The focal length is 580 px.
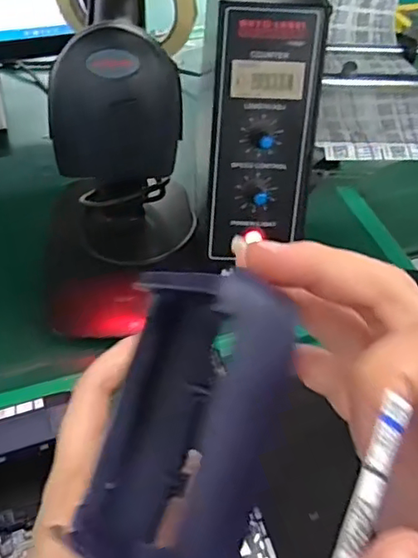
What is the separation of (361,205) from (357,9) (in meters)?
0.187

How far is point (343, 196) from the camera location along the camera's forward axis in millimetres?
578

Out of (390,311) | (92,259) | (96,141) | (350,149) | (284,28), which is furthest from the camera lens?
(92,259)

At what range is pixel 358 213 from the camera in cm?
56.6

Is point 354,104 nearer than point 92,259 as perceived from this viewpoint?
Yes

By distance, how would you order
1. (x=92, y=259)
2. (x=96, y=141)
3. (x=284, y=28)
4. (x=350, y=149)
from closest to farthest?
(x=96, y=141)
(x=284, y=28)
(x=350, y=149)
(x=92, y=259)

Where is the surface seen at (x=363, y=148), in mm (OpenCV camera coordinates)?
(108, -92, 403)

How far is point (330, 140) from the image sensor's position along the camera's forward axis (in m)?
0.403

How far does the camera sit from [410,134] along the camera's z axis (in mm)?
414

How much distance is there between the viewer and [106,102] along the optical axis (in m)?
0.287

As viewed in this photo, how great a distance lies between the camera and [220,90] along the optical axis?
1.235 ft

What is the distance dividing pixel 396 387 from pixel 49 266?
1.222ft

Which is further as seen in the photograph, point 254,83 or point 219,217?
point 219,217

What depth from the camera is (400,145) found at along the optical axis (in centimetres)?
40.4

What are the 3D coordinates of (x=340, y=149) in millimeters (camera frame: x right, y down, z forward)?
(92, -91, 402)

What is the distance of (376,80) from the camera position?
1.406ft

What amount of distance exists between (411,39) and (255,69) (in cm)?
16.0

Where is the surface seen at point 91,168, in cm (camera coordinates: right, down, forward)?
(-6.4, -6.0, 31.0)

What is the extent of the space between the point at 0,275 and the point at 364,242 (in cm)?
34.2

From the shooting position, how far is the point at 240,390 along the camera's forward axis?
0.491ft

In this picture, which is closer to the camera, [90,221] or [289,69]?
[289,69]

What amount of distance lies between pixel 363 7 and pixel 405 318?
374 millimetres

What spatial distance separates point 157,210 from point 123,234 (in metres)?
0.040
